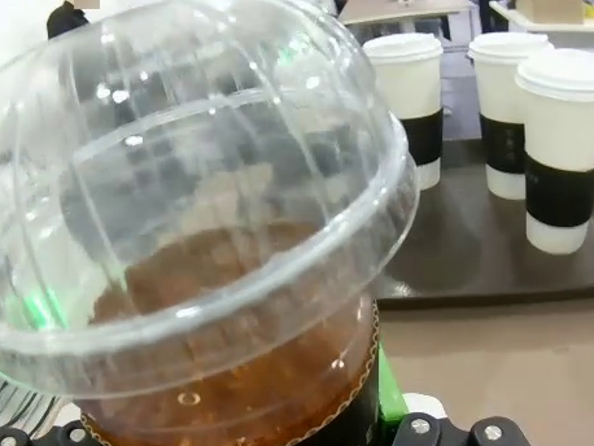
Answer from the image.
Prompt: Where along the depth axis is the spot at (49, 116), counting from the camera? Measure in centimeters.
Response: 6.8

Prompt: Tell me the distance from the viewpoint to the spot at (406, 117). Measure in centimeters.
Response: 47.1

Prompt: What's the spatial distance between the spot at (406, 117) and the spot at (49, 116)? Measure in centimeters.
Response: 44.1

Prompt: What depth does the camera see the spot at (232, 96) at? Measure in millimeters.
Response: 72

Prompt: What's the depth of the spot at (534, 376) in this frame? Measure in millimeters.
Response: 295

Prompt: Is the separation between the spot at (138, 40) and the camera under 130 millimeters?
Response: yes

